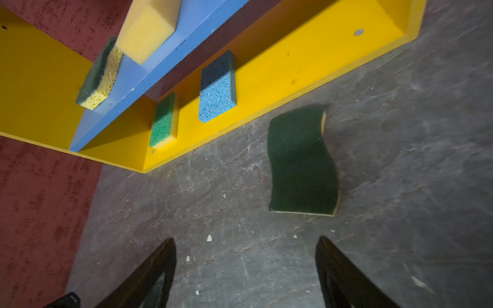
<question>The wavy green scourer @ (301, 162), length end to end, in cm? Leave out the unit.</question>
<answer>11.5</answer>
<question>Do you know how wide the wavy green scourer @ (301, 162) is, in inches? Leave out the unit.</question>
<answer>2.7</answer>
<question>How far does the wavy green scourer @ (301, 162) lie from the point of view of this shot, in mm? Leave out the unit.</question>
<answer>188</answer>
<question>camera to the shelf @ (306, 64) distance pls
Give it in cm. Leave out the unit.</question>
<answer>23.9</answer>
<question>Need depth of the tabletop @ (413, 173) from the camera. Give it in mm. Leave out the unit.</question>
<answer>151</answer>
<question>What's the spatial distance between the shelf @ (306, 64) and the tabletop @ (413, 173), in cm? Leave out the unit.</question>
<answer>16.8</answer>
